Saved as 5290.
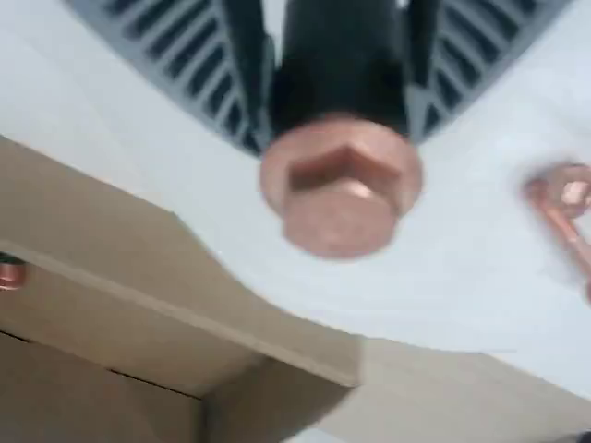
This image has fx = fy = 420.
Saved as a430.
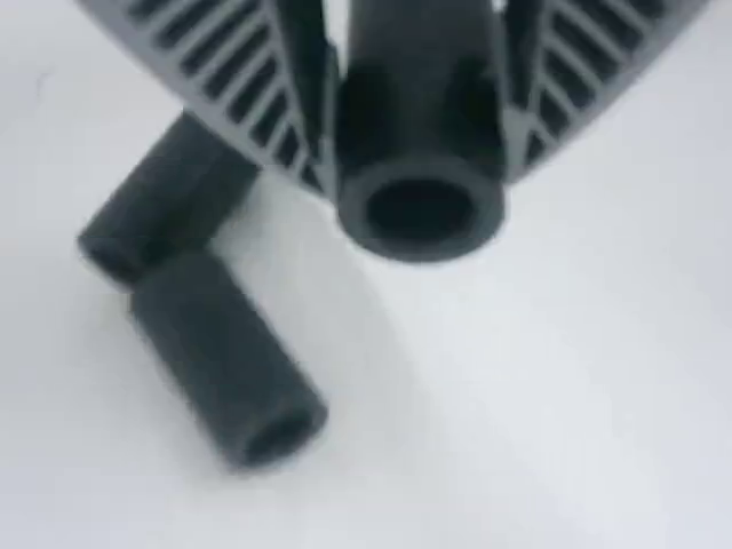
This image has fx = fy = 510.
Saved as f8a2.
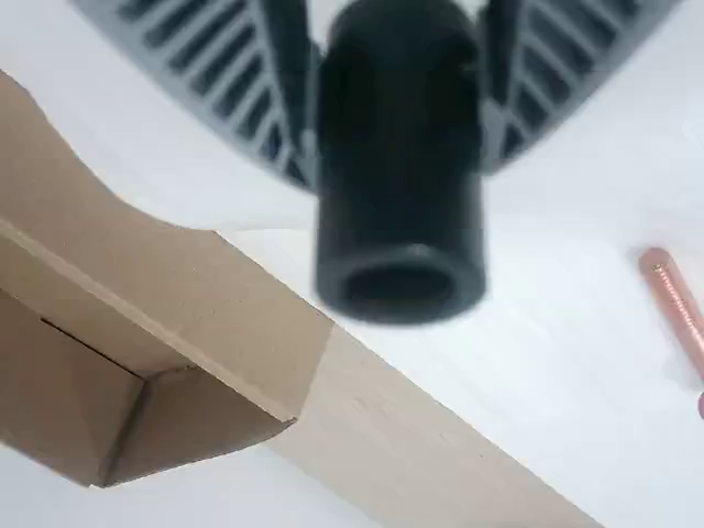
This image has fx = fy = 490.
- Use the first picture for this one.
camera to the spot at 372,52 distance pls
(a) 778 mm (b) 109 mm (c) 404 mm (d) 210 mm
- (b) 109 mm
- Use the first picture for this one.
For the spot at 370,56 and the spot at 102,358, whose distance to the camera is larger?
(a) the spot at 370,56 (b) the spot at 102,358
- (b) the spot at 102,358
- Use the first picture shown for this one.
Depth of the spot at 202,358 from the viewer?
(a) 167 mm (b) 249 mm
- (b) 249 mm
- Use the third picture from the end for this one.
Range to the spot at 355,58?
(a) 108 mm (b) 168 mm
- (a) 108 mm
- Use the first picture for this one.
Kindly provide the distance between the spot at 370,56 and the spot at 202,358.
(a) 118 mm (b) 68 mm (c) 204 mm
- (c) 204 mm
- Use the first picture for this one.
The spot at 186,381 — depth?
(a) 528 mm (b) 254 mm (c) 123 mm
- (b) 254 mm
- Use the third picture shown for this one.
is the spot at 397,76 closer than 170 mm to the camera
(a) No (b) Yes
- (b) Yes
